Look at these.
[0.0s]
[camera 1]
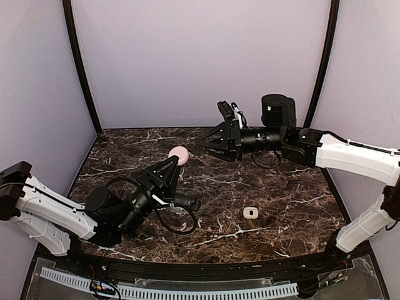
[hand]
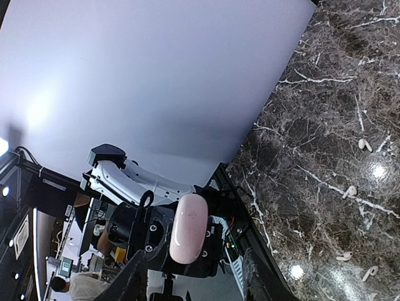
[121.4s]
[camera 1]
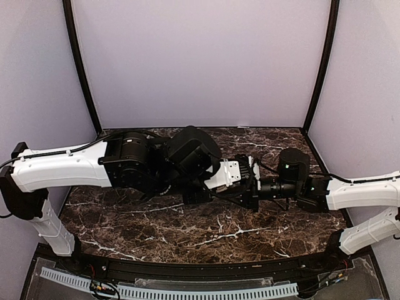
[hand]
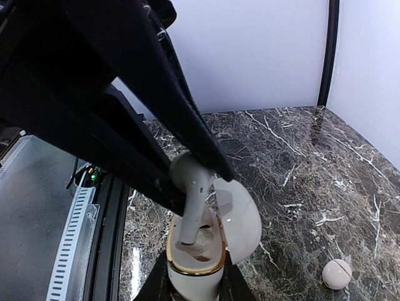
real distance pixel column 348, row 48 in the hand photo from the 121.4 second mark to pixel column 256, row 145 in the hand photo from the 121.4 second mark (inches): 20.5
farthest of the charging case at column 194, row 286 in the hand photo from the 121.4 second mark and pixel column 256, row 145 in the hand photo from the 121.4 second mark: pixel column 256, row 145 in the hand photo from the 121.4 second mark
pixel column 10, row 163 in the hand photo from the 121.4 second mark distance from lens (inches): 20.9
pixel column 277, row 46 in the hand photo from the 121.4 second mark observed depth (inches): 25.4
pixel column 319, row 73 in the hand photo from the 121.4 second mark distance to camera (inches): 28.2
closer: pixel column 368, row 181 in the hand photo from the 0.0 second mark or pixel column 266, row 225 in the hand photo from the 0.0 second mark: pixel column 368, row 181 in the hand photo from the 0.0 second mark
